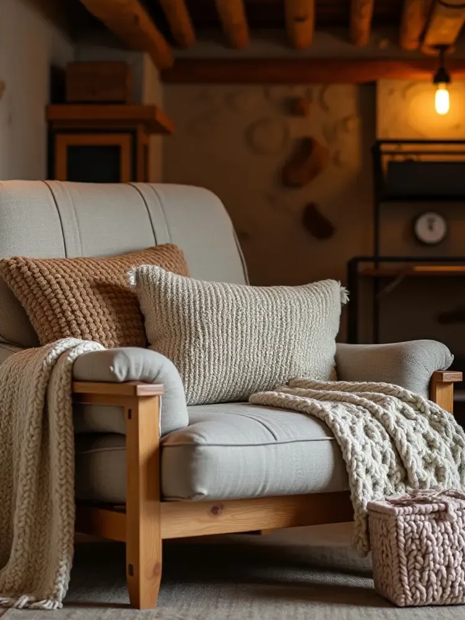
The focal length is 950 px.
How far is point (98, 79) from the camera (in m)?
3.893
